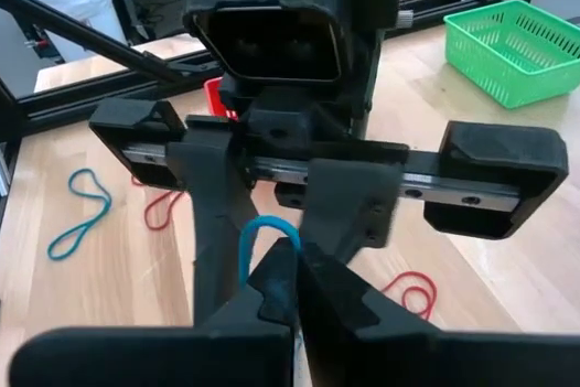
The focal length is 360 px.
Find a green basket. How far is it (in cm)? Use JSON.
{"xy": [526, 55], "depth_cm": 46.4}
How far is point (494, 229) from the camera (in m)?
0.15
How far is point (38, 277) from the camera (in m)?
0.34
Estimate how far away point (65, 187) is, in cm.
41.1
